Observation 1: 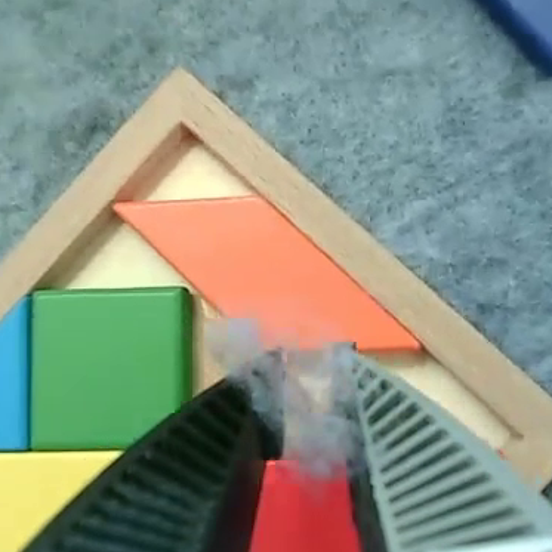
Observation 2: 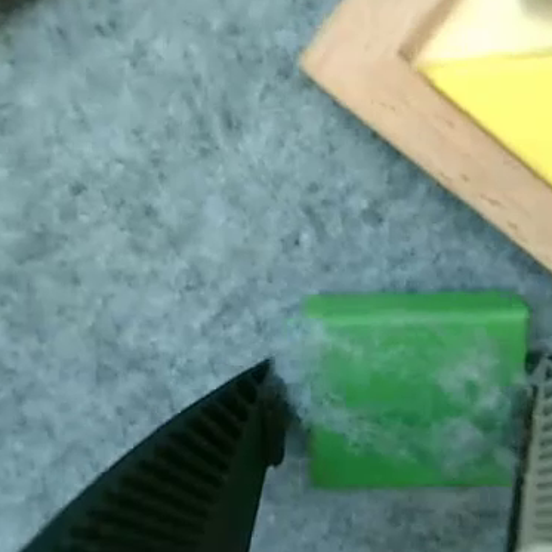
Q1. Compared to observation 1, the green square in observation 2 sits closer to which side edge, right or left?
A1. right

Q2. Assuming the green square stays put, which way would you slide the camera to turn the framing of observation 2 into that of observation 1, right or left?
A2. right

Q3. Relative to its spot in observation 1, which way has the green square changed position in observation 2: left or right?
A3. right

